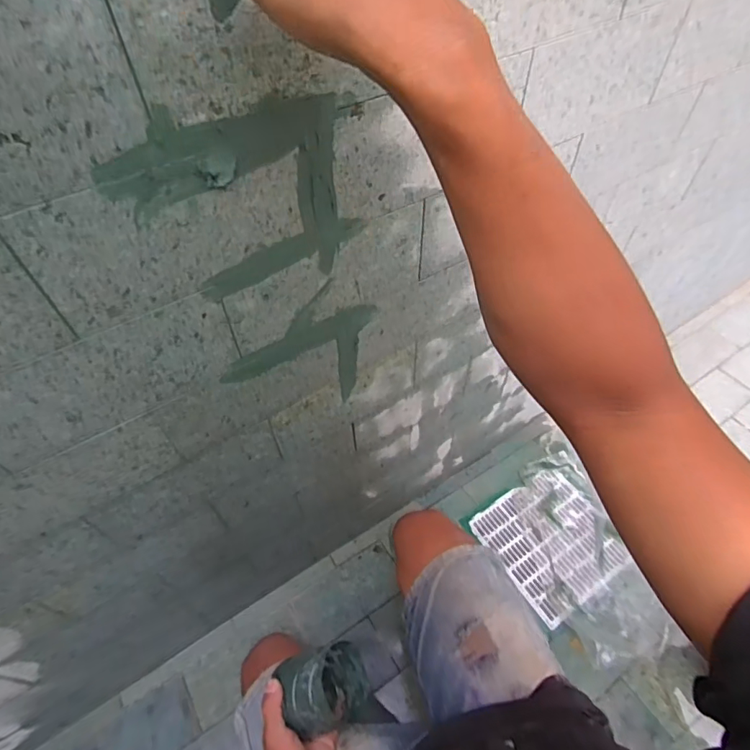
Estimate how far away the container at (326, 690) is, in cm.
58.4
